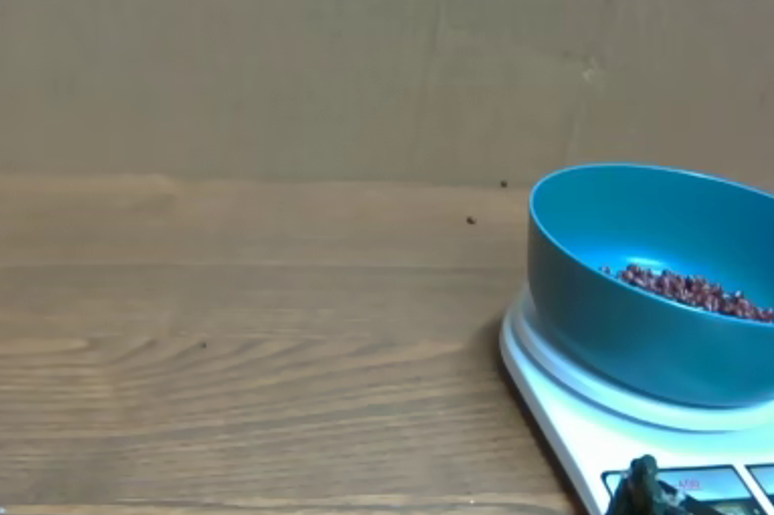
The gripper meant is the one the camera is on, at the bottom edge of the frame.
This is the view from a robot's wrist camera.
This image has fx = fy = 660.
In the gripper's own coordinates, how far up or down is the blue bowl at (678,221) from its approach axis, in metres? Down by 0.076 m
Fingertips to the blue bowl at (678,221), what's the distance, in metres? About 0.386 m
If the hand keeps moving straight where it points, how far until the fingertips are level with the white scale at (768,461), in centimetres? About 16.6 cm
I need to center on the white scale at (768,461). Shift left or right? Right
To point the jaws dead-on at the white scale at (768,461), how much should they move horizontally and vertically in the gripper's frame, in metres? Right by 0.219 m / down by 0.143 m
